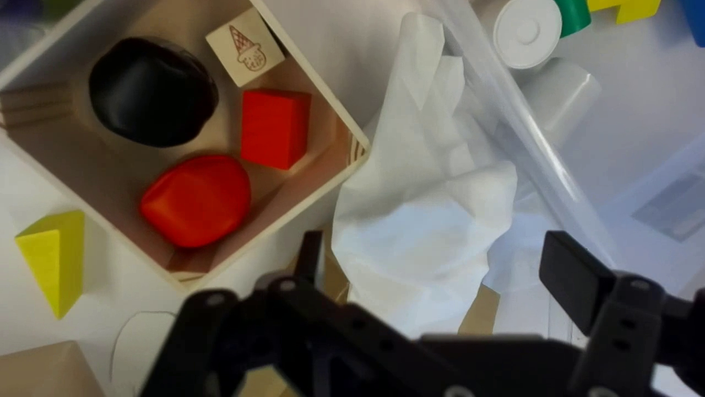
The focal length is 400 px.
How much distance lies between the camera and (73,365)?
0.922 ft

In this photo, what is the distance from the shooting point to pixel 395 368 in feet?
0.251

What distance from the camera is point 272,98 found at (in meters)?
0.215

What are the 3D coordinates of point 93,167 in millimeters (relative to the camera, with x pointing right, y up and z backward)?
(-139, 17, -214)

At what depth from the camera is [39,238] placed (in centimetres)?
23.2

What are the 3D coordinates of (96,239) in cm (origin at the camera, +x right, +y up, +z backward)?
(-17.2, -2.6, -26.8)

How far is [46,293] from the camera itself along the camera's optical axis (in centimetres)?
24.4

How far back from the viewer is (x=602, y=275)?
0.390 ft

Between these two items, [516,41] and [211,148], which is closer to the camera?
[516,41]

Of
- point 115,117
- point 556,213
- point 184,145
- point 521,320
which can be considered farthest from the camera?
point 521,320

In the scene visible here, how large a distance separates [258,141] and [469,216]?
0.125 metres

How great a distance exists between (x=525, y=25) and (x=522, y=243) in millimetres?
177

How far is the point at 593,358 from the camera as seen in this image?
0.078 m

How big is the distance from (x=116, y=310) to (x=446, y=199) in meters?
0.243

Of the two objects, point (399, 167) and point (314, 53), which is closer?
point (399, 167)

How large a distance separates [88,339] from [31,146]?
173 mm

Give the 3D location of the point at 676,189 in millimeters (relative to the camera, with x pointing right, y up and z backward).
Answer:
(253, 8, -320)

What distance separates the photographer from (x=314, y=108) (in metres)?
0.252

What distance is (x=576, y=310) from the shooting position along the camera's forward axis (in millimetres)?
132

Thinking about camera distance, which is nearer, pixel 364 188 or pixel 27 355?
pixel 364 188

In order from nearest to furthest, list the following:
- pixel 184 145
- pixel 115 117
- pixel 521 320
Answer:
1. pixel 115 117
2. pixel 184 145
3. pixel 521 320

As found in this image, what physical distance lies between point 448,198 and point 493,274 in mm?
145

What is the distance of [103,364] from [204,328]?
272mm
